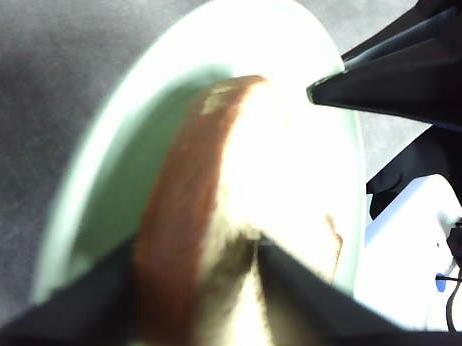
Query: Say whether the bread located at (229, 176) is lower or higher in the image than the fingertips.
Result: higher
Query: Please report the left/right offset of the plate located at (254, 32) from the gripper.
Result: right by 20 millimeters
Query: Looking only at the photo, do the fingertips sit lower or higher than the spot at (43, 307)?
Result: higher
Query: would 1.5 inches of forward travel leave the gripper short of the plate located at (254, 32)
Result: yes
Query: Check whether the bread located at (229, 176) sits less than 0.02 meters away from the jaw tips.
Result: no
